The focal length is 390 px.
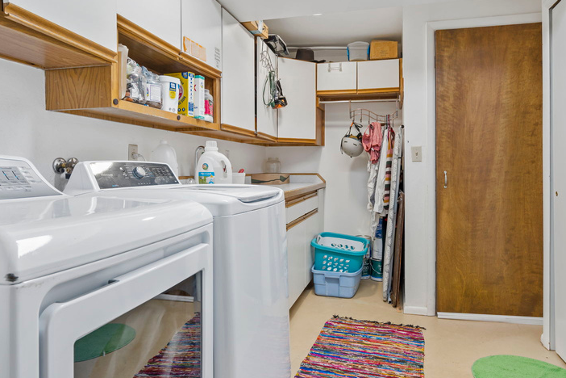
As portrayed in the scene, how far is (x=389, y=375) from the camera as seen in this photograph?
197 centimetres

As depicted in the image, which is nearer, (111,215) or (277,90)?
(111,215)

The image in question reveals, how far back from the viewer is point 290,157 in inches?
160

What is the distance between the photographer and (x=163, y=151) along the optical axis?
1.99m

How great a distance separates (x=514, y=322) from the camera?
2.64 metres

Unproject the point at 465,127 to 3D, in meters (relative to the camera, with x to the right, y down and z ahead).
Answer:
(1.28, -0.43, 2.69)

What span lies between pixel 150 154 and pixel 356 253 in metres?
1.87

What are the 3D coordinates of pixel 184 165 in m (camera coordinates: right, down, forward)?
(-0.59, -0.14, 2.40)

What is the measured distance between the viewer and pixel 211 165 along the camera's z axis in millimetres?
2086

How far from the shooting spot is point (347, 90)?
3.53 m

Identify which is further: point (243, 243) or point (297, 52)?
point (297, 52)

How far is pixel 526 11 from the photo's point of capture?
2.53m

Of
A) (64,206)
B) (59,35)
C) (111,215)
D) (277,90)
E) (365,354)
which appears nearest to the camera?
(111,215)

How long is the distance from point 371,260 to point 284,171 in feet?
4.13

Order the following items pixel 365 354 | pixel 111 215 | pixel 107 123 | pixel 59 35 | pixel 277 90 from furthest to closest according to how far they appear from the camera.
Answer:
1. pixel 277 90
2. pixel 365 354
3. pixel 107 123
4. pixel 59 35
5. pixel 111 215

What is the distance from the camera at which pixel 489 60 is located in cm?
263

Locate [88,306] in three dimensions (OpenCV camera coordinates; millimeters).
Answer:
(-293, 178, 610)

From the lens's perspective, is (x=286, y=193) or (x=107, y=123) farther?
(x=286, y=193)

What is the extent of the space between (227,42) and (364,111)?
6.18 ft

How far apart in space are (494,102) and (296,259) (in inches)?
69.4

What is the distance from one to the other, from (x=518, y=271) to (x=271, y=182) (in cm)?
211

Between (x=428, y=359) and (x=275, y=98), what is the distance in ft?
7.04

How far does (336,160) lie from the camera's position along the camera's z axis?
155 inches
